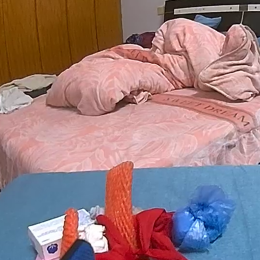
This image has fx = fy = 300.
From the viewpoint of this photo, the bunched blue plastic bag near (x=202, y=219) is 37.5 cm away.
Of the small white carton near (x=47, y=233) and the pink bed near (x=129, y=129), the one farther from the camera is the pink bed.
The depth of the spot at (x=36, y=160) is 90.7 cm.
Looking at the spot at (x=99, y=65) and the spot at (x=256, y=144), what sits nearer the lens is the spot at (x=256, y=144).
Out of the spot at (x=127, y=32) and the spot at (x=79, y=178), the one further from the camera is the spot at (x=127, y=32).
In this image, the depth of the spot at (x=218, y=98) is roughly 123.8 cm.
